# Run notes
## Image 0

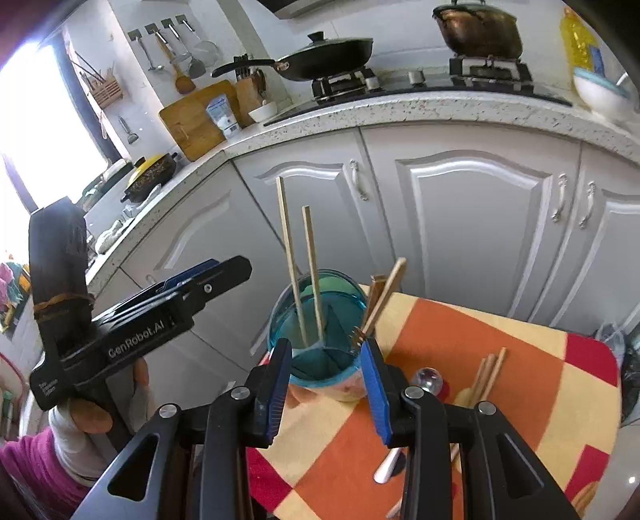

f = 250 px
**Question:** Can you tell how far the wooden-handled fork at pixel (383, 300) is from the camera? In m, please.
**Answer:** 0.165

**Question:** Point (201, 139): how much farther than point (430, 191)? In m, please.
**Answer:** 0.320

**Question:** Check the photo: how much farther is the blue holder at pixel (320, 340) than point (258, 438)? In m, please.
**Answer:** 0.217

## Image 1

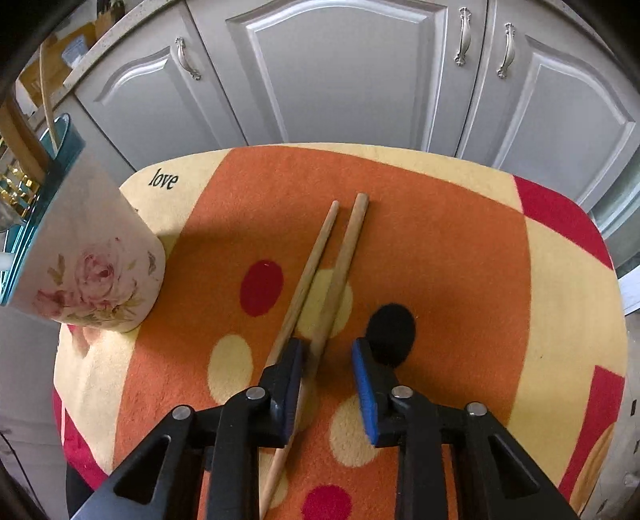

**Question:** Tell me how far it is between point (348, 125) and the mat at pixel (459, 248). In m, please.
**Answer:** 0.378

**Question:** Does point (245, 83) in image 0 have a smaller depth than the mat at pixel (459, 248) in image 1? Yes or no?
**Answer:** No.

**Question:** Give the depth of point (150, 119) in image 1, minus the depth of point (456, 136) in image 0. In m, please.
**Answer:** 0.050

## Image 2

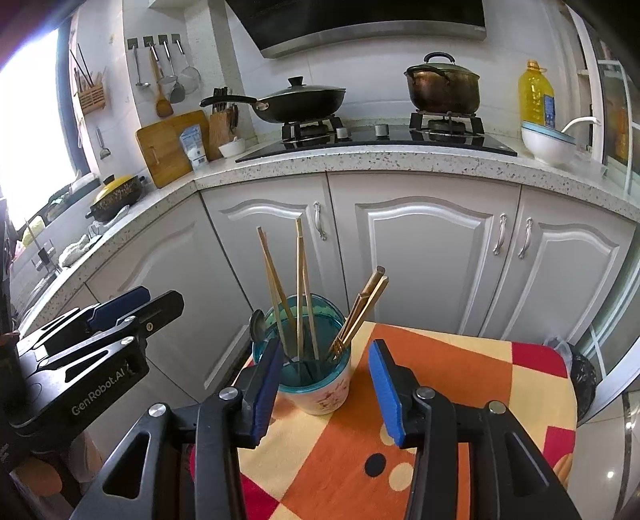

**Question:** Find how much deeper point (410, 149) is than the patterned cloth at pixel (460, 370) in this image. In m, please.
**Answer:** 0.095

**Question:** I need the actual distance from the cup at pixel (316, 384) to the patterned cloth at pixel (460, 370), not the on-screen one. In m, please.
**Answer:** 0.241

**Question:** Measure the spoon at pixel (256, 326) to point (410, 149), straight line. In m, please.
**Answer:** 0.437

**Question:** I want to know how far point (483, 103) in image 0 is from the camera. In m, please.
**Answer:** 0.240

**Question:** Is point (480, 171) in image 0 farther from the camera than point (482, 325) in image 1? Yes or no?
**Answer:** Yes.

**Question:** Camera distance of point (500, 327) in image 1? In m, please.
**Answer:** 0.116

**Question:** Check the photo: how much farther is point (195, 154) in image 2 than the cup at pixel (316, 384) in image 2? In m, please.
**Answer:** 0.575

